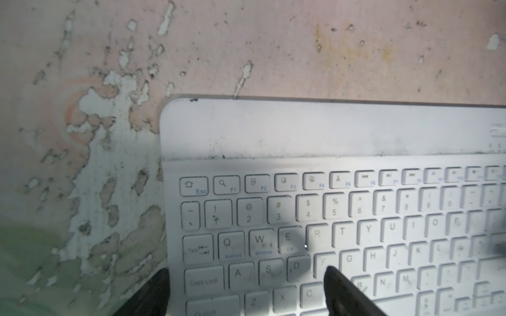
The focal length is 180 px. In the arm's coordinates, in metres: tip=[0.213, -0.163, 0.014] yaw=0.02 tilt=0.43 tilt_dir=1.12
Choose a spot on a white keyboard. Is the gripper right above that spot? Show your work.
White keyboard: pixel (401, 217)
Going straight down, the gripper lands at: (249, 264)
Offset right in the image ≈ 0.096 m
Offset up in the image ≈ 0.017 m
Image right, in the arm's axes = (cos(yaw), sin(yaw)) = (cos(0.02), sin(0.02)) = (1.000, 0.020)
Image up, in the arm's axes = (-sin(yaw), cos(yaw)) = (-0.020, 1.000)
Move = offset right × image right + offset up × image up = 0.096 × (1.000, 0.020) + 0.017 × (-0.020, 1.000) = (0.096, 0.019) m
Target = tip + move = (0.213, -0.163) + (0.096, 0.019) = (0.309, -0.144) m
Length of the move = √(0.096² + 0.019²) = 0.098 m
Lined up (within 0.02 m)? 0.098 ≥ 0.02, so no
